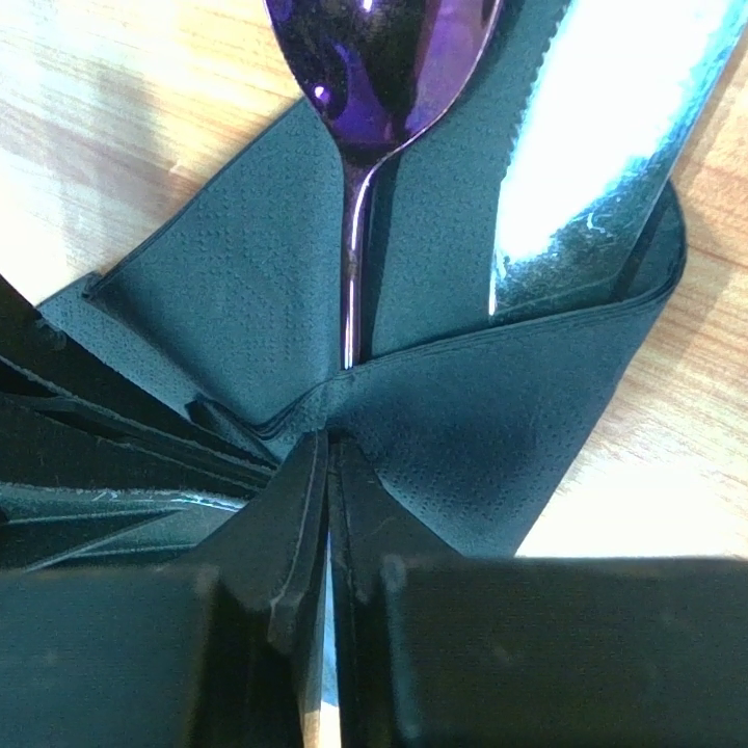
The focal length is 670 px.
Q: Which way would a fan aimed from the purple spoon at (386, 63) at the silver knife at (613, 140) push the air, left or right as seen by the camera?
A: right
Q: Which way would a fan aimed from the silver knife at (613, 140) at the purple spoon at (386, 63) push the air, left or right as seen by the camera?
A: left
